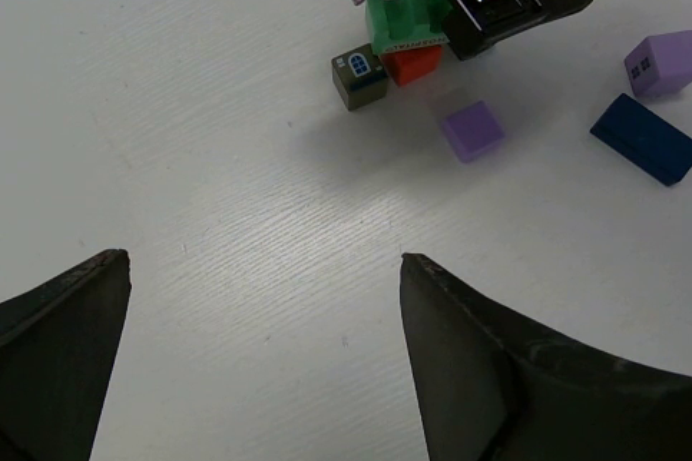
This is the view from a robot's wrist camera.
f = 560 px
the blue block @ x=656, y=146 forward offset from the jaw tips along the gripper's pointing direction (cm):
17
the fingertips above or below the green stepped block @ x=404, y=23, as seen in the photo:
below
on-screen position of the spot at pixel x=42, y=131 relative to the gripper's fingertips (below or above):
above
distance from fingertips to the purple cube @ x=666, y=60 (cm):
33
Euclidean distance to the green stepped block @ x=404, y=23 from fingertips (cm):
25
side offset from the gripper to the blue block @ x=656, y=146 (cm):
24 to the right
